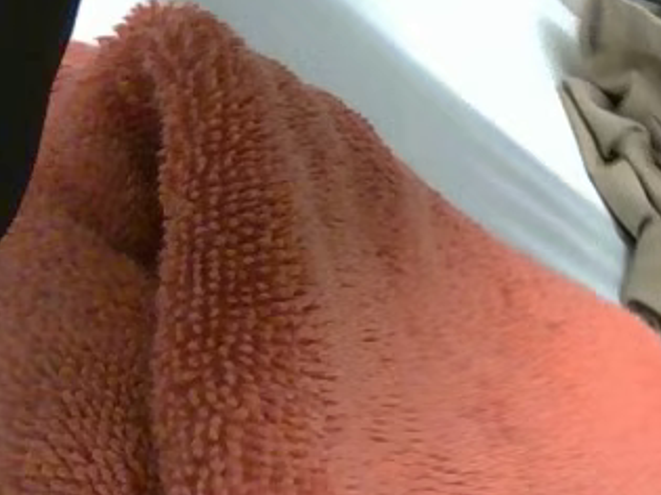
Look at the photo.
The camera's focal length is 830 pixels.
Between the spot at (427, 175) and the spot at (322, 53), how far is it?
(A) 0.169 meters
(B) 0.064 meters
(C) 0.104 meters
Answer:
B
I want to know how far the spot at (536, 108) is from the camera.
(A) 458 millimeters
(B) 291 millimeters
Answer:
A
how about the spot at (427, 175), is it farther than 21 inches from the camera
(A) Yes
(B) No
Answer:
B
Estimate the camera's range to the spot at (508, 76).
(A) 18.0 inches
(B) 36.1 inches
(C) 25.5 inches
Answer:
A
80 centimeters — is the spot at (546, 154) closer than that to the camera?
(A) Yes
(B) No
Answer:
A
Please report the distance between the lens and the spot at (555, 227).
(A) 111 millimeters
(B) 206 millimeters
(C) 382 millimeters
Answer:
C
